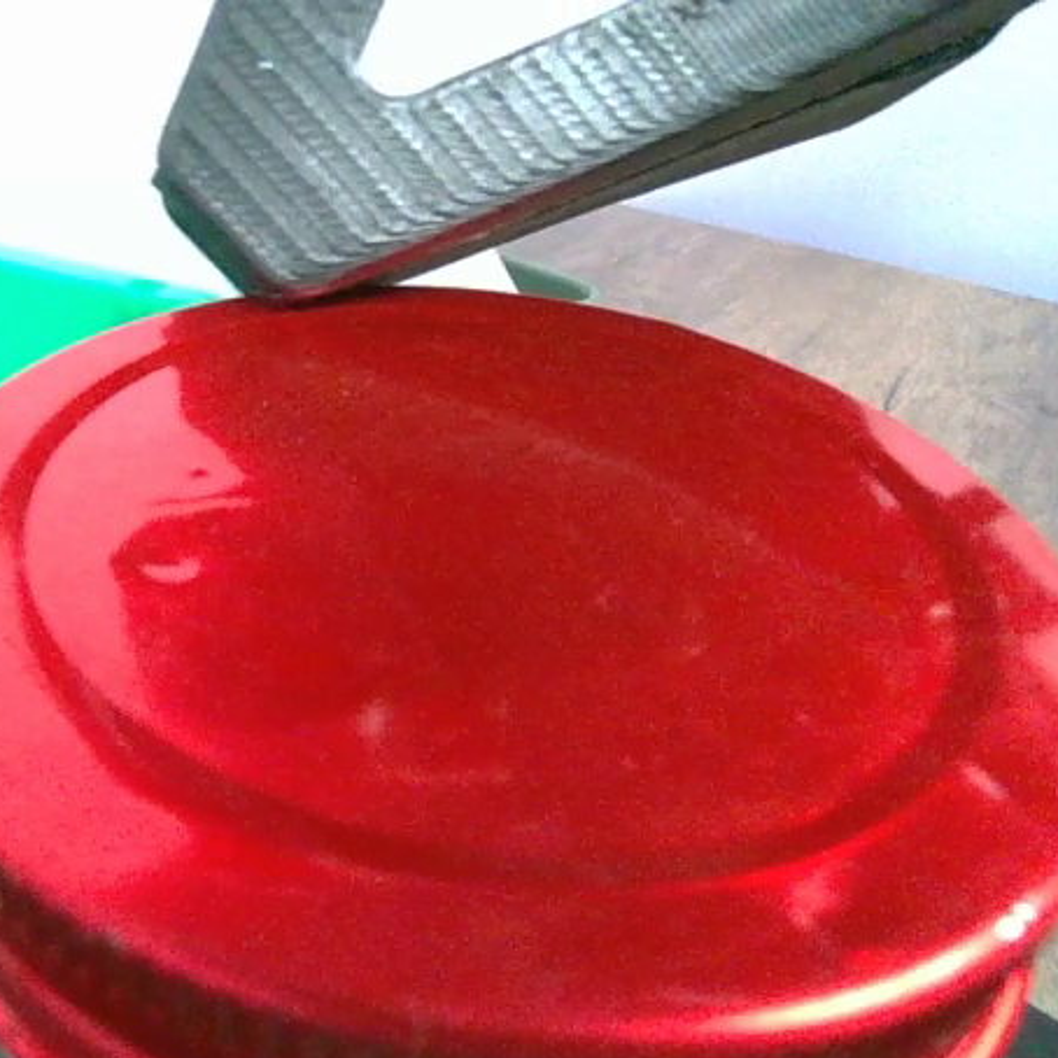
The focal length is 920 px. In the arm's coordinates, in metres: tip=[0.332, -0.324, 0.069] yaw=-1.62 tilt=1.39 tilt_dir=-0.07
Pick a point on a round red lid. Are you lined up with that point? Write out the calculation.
Round red lid: at (443, 669)
Spot straight below the gripper: (409, 900)
Gap right in the image ~ -0.003 m
Gap up in the image ~ -0.020 m (measured in the arm's xy plane; from this camera angle, the point appears above the landing spot)
Image right, in the arm's axes = (cos(yaw), sin(yaw)) = (cos(-1.62), sin(-1.62)) = (-0.049, -0.999)
Image up, in the arm's axes = (-sin(yaw), cos(yaw)) = (0.999, -0.049)
Move = gap right * image right + gap up * image up = -0.003 * (-0.049, -0.999) + (-0.020) * (0.999, -0.049) = (-0.020, 0.004) m
Target = tip + move = (0.332, -0.324) + (-0.020, 0.004) = (0.312, -0.320) m
Distance to move = sqrt((-0.020)**2 + 0.004**2) = 0.02040 m
Lined up (within 0.02 m)? 0.02040 >= 0.02, so no
